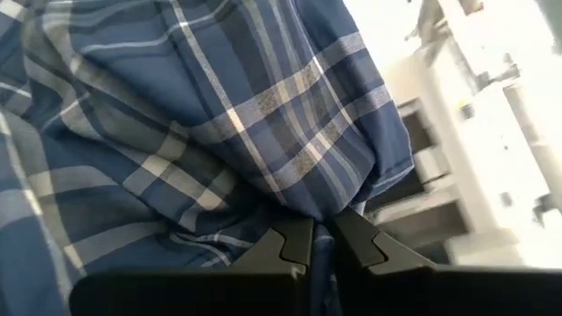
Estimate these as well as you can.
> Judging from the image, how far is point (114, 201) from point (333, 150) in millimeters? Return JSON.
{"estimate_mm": 74}
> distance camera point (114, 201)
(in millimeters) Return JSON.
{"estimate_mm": 97}
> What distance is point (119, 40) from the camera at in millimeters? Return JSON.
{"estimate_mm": 91}
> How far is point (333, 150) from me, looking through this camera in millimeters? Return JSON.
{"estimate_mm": 99}
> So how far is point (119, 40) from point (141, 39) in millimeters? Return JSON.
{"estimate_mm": 7}
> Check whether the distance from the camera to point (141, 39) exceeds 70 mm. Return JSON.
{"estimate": true}
